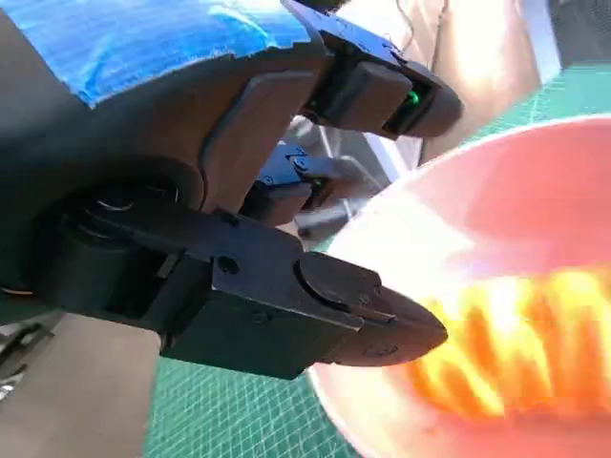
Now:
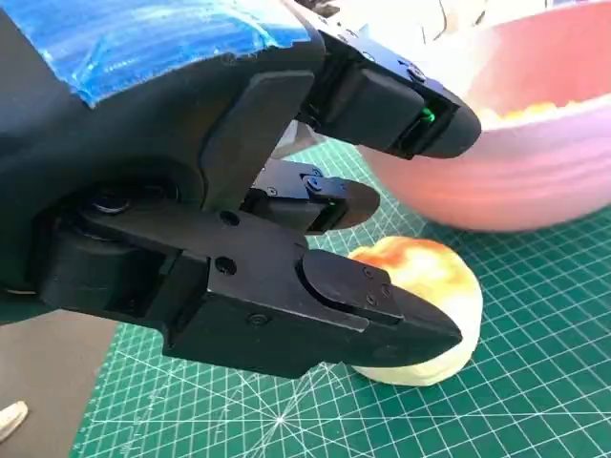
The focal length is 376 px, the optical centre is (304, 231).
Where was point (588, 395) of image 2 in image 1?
out of view
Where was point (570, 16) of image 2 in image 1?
[574, 130]
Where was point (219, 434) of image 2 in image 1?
out of view
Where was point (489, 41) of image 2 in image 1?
[479, 161]
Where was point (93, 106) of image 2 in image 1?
on the gripper
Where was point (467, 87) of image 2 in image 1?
[465, 213]
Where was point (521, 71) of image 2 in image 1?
[527, 185]
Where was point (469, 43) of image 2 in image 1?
[455, 168]
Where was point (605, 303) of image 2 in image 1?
out of view
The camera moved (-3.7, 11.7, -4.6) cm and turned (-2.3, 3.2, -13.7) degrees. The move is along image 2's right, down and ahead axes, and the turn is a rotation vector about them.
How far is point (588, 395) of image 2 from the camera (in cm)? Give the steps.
Match in image 1: out of view, so can't triangulate
Estimated depth ≈ 14.7 cm
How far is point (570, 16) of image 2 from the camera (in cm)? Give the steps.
Match in image 1: (574, 130)
Lens distortion: small
With the camera's turn undone = (574, 130) rotated by (2.3, -3.2, 13.7) degrees = (563, 181)
Parallax in y = 181 - 16 = 165 px
Pixels from centre = 181 - 231 = -50 px
Depth = (focal length × move down - pixels from centre × move ahead) / parallax = (376 × 11.7 - (-50) × (-4.6)) / 165 = (4399.2 - 230) / 165 = 4169.2 / 165 = 25.3 cm
